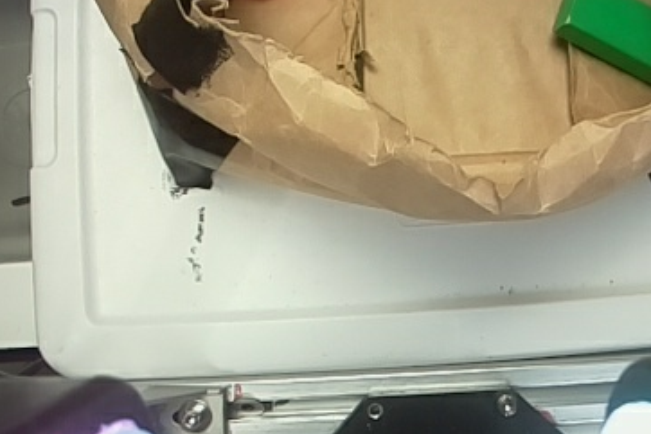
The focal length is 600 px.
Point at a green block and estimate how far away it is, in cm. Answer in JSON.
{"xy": [601, 20], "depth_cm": 26.9}
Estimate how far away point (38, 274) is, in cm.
29.5
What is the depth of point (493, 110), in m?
0.29
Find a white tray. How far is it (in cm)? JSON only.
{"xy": [238, 278], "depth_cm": 29.1}
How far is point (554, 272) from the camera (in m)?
0.28
